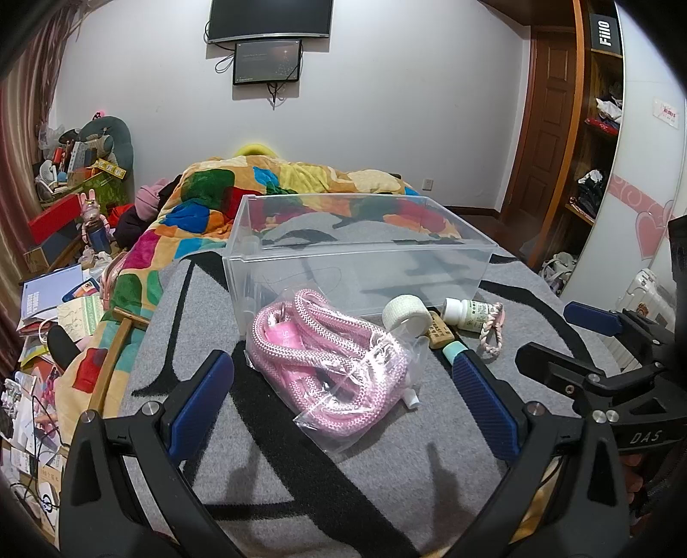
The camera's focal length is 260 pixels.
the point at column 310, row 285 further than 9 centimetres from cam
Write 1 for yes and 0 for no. 1
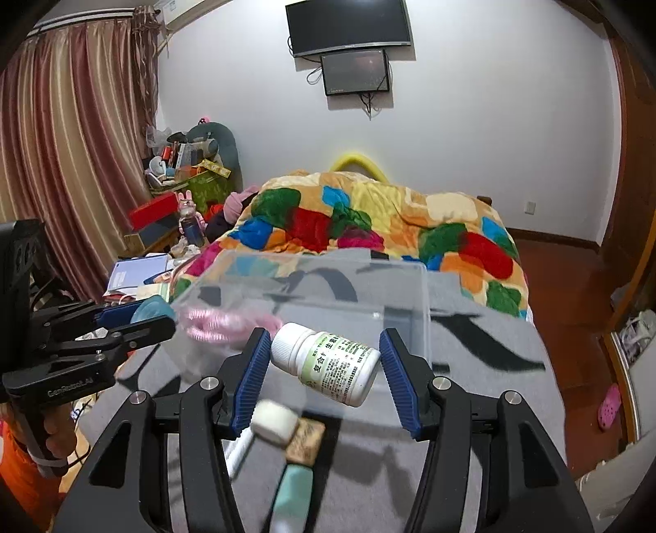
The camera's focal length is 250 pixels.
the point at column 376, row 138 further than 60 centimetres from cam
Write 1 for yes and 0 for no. 1
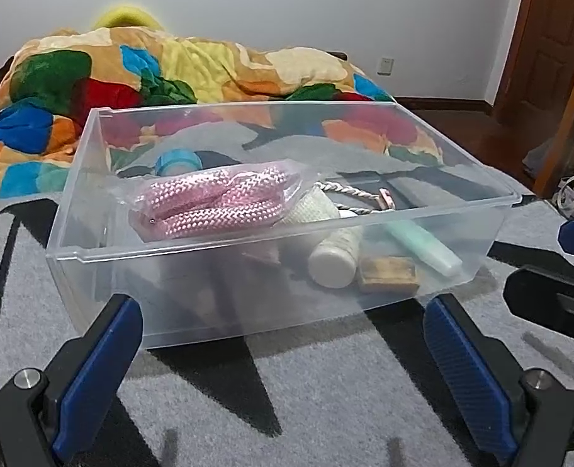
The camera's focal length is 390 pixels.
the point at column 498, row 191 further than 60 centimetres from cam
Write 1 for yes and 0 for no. 0
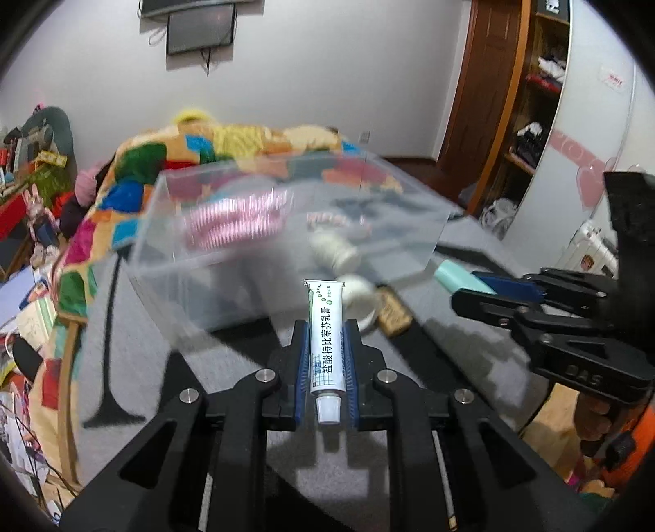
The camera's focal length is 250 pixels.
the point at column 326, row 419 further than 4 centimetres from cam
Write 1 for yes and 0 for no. 1
